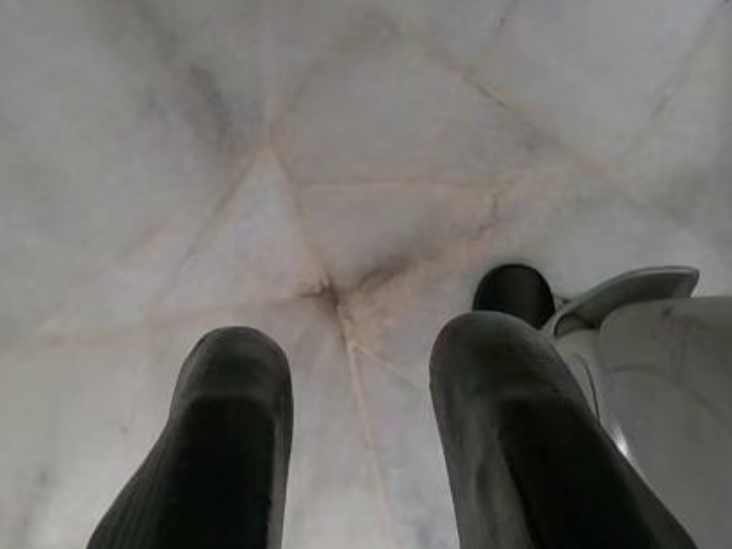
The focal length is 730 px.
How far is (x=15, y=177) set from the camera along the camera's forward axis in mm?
644

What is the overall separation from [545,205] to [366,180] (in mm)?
154

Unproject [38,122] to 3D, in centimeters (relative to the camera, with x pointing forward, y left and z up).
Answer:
(64.1, 29.5, 13.7)

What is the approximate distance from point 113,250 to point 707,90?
1.726ft

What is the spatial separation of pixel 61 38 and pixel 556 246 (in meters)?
0.47

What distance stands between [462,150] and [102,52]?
1.073ft

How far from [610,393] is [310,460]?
413 mm

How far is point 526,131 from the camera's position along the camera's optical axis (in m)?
0.63

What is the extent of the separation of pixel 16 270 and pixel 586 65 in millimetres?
532

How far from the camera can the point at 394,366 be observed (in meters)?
0.64

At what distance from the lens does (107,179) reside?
64.1 centimetres

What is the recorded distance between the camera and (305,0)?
635 millimetres

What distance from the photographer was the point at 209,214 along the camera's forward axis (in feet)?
2.10

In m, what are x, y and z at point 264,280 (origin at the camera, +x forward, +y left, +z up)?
(0.639, 0.090, -0.006)

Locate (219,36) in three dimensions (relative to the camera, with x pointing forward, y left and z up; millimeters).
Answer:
(636, 128, 206)

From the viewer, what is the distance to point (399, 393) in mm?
639

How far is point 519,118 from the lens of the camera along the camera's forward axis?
24.85 inches

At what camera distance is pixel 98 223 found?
0.64 meters
